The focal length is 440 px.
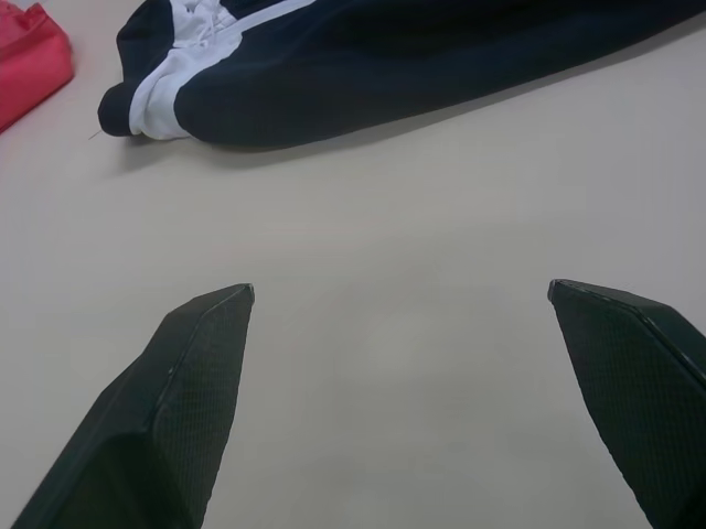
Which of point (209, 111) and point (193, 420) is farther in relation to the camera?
point (209, 111)

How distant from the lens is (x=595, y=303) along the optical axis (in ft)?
0.268

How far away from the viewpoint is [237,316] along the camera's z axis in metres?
0.091

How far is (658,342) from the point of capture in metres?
0.066

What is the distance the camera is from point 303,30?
237mm

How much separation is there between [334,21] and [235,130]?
0.260 ft

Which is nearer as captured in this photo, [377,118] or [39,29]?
[377,118]

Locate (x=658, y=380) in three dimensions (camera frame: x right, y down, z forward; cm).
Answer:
(4.7, 1.8, 6.6)

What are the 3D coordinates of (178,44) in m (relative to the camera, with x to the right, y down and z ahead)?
(-0.120, -0.152, 0.294)

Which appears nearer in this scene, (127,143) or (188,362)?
(188,362)

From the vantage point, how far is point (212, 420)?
74 mm

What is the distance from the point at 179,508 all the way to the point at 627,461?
7.3 centimetres

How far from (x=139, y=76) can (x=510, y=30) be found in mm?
231

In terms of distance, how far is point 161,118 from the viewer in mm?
276

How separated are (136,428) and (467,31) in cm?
22.2

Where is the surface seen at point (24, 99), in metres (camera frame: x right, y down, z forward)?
(-0.305, -0.155, 0.398)

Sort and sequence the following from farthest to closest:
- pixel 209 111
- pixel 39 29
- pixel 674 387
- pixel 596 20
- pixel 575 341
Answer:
pixel 39 29, pixel 209 111, pixel 596 20, pixel 575 341, pixel 674 387

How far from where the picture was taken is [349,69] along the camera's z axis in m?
0.221

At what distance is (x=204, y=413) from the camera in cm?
7.1

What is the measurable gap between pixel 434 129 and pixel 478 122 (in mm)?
21

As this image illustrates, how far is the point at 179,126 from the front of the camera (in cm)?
27.1

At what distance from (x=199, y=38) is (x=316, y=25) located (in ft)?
0.362

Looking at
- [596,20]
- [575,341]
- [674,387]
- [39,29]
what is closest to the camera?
[674,387]
